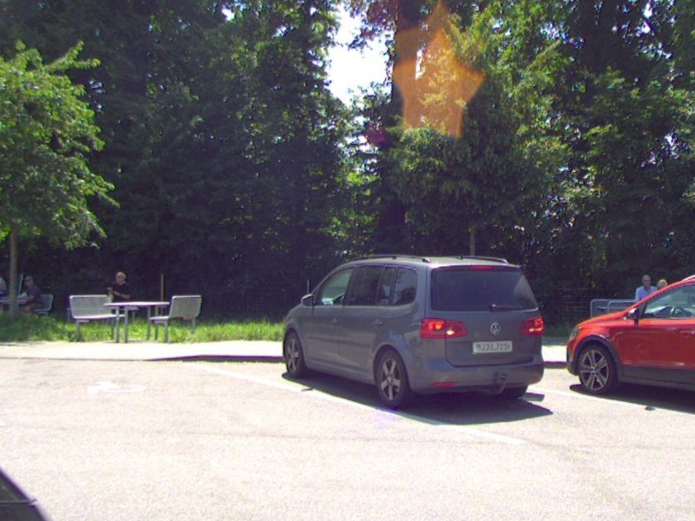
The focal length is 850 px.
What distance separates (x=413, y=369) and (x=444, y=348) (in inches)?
15.3

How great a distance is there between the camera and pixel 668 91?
26314 millimetres

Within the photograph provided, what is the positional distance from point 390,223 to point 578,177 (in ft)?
21.5

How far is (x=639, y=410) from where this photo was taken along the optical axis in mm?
8819

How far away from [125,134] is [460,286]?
783 inches

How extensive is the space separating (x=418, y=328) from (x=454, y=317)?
399mm

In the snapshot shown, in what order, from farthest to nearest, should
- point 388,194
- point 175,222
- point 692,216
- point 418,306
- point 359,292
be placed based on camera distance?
point 175,222
point 388,194
point 692,216
point 359,292
point 418,306

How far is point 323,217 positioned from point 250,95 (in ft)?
16.5

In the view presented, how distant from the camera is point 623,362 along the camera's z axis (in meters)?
9.84

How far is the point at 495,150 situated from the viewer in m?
18.3

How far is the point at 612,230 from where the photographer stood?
82.5ft

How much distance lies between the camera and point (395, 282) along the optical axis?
30.3ft

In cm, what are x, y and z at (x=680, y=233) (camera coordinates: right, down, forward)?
(931, -74, 2350)

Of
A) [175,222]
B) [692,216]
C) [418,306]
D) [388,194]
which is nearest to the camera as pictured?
[418,306]

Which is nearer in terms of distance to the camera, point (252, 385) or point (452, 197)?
point (252, 385)

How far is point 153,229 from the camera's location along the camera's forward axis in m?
26.6

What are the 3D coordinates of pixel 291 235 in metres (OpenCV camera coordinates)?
(-1.87, -0.79, 28.56)

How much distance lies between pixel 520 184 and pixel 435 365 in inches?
398

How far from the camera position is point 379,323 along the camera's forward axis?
9.38 m

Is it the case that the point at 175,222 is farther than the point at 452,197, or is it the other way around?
the point at 175,222

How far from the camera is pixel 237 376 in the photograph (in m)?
11.4

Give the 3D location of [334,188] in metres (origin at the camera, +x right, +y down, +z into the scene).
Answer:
(-0.42, -2.25, 27.56)

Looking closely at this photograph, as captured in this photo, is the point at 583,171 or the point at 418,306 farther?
the point at 583,171
